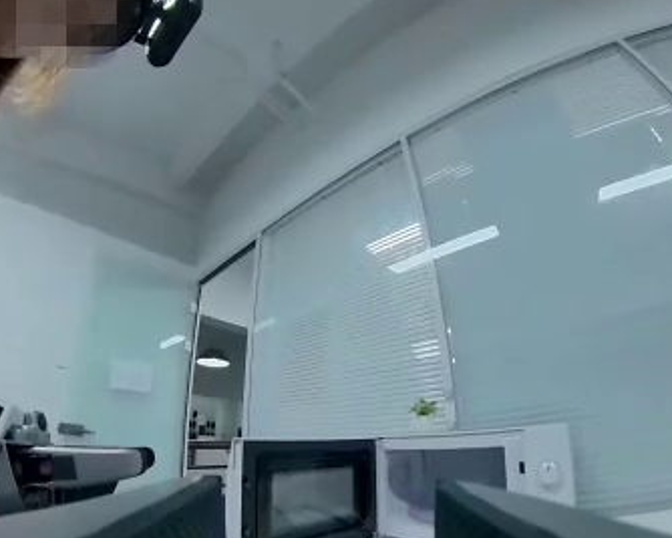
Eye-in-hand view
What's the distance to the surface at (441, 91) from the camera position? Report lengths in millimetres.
1407 mm from the camera.
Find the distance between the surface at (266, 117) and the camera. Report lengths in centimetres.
Depth: 247.6 cm.
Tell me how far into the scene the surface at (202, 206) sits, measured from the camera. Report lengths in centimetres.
About 294.3 cm from the camera.
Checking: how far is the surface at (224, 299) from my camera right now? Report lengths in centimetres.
The depth is 232.8 cm.
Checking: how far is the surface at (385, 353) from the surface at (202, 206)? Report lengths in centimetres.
Approximately 258.9 cm.
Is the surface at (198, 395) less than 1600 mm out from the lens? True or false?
false
